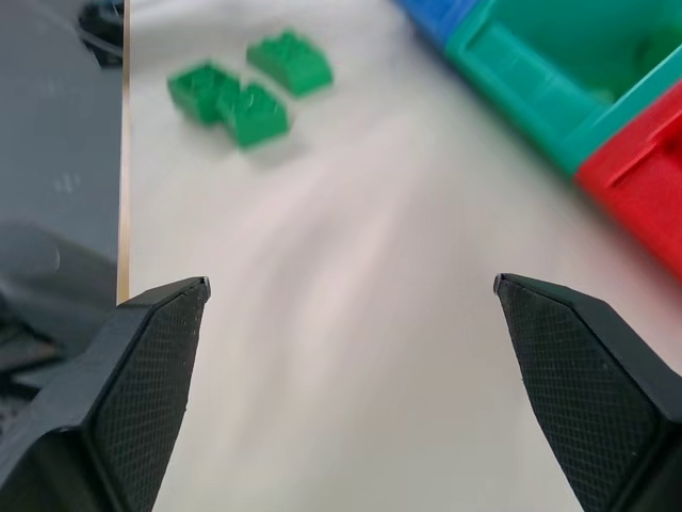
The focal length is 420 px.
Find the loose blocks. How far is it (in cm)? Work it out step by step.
Position in the image: (290, 63)
Endpoints: (262, 39), (325, 85)
Apparent span = √((325 - 262)² + (85 - 39)²) = 78 px
Real span ≈ 5.2 cm
Distance from the camera = focal length × real span / apparent span = 420 × 5.2 / 78 = 28.0 cm
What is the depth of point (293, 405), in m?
0.146
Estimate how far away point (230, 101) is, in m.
0.231
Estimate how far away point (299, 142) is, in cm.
24.1
